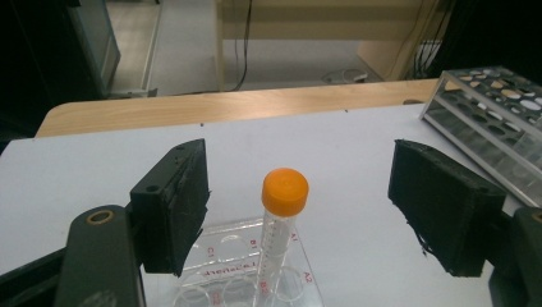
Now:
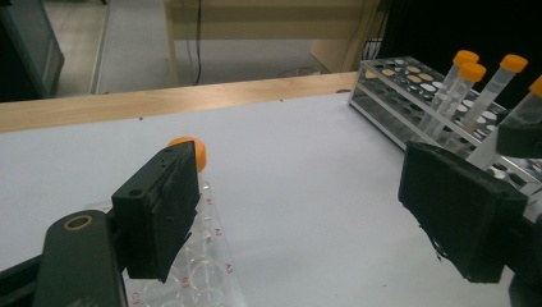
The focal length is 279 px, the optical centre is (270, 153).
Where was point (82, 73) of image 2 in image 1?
[135, 69]
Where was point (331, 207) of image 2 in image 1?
[411, 240]
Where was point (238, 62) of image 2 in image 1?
[282, 62]
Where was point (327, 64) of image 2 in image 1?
[375, 67]
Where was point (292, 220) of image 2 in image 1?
[367, 252]
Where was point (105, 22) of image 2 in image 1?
[157, 21]
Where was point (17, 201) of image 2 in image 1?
[86, 207]
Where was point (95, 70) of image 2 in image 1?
[146, 67]
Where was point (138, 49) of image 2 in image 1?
[186, 47]
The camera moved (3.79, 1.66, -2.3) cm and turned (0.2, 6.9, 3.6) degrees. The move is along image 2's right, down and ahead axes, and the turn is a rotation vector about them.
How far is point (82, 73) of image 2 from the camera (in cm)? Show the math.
Match in image 1: (135, 69)
Lens distortion: small
With the camera's turn undone = (135, 69) rotated by (-0.2, -6.9, -3.6) degrees = (85, 74)
Disparity in x = 85 - 82 = 3 px, too small to triangulate
Depth ~ 171.6 cm
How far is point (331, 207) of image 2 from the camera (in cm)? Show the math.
Match in image 1: (411, 240)
Lens distortion: small
With the camera's turn undone = (411, 240) rotated by (-0.2, -6.9, -3.6) degrees = (376, 229)
Disparity in x = 376 - 331 = 45 px
Pixels from centre = 376 - 270 = 106 px
Depth = (focal length * move right - pixels from centre * move ahead) / disparity = (279 * 3.79 - 106 * (-2.3)) / 45 = (1057.41 - (-243.8)) / 45 = 1301.21 / 45 = 28.9 cm
